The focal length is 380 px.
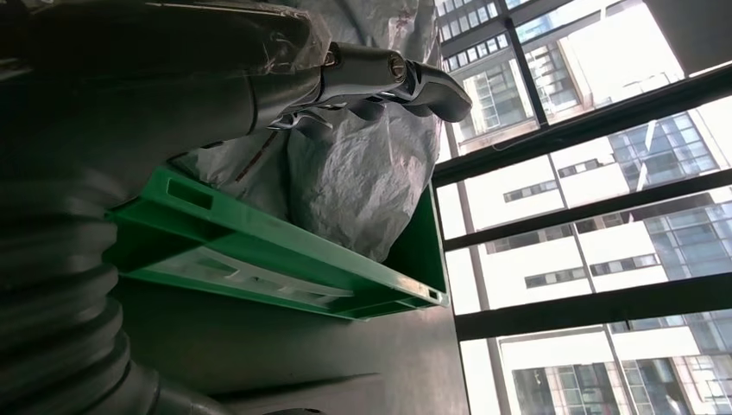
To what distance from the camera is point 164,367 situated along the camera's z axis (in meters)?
0.214

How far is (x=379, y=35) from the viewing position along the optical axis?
1.185 ft

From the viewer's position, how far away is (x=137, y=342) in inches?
8.10
